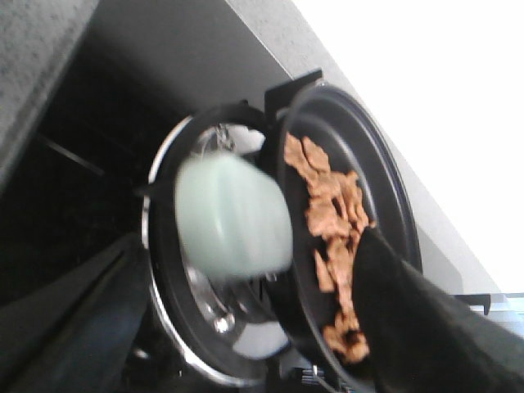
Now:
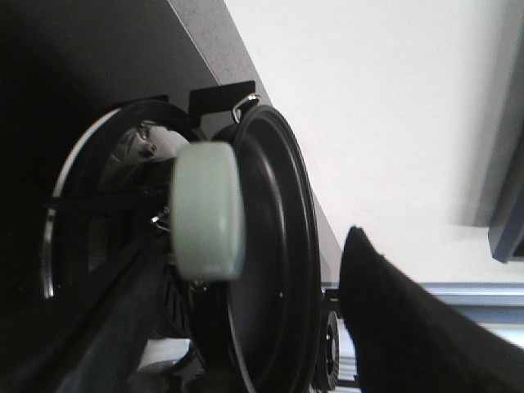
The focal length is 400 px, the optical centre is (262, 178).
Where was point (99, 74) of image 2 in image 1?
[179, 87]
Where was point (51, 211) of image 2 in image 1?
[144, 202]
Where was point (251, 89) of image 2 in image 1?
[317, 76]
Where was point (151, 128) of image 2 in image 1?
[229, 128]
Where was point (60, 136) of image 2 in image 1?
[149, 141]
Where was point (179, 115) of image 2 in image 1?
[254, 114]
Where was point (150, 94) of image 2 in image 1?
[228, 100]
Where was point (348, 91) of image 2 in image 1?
[444, 70]
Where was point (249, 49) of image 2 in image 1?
[329, 48]
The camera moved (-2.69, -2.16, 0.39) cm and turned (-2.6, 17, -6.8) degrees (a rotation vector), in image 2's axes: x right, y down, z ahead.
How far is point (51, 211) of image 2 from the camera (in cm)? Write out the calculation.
Match in image 1: (144, 202)
Lens distortion: small
With the camera's turn undone = (144, 202) rotated by (2.6, -17, 6.8) degrees = (-3, 162)
Parallax in x = -3 - 51 = -54 px
Pixels from centre = -3 - 262 = -265 px
Depth = (focal length · move right - pixels from centre · move ahead) / parallax = (400 · (-2.69) - (-265) · 0.39) / (-54) = (-1076 - (-103.35)) / (-54) = -972.65 / (-54) = 18.0 cm
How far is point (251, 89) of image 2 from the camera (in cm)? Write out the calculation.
Match in image 1: (317, 76)
Lens distortion: small
With the camera's turn undone = (317, 76) rotated by (2.6, -17, 6.8) degrees = (211, 57)
Parallax in x = 211 - 251 = -40 px
Pixels from centre = 211 - 262 = -51 px
Depth = (focal length · move right - pixels from centre · move ahead) / parallax = (400 · (-2.69) - (-51) · 0.39) / (-40) = (-1076 - (-19.89)) / (-40) = -1056.11 / (-40) = 26.4 cm
